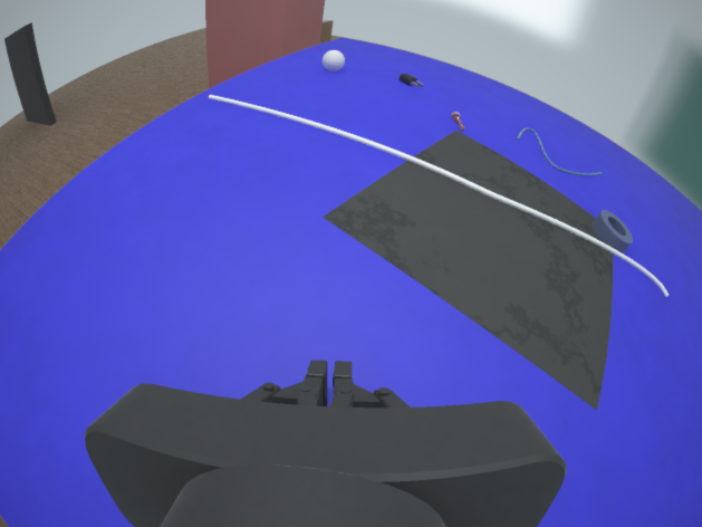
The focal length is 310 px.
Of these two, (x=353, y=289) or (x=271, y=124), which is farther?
(x=271, y=124)

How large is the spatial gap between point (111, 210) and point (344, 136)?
24.3 cm

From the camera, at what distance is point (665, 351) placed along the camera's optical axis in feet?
0.635

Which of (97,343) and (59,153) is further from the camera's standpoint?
(59,153)

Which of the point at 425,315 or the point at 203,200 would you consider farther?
the point at 203,200

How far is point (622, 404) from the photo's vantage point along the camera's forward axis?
0.158 meters

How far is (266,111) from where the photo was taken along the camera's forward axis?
33.6 centimetres

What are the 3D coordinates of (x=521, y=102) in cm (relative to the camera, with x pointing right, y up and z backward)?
(40.2, 38.1, -59.2)

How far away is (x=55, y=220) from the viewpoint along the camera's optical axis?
0.635 feet

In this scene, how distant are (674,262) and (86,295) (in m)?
0.704

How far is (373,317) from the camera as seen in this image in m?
0.186

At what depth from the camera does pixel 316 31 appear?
1.383 m

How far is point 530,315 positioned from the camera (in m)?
0.202

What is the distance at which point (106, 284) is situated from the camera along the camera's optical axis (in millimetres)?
168

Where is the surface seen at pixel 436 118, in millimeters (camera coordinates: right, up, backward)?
(121, 205, -399)

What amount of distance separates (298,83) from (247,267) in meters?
0.361

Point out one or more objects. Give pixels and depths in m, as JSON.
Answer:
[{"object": "plug", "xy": [410, 80], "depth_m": 0.473}, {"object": "ball", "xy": [333, 60], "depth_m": 0.453}]

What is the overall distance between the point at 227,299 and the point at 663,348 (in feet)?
1.311
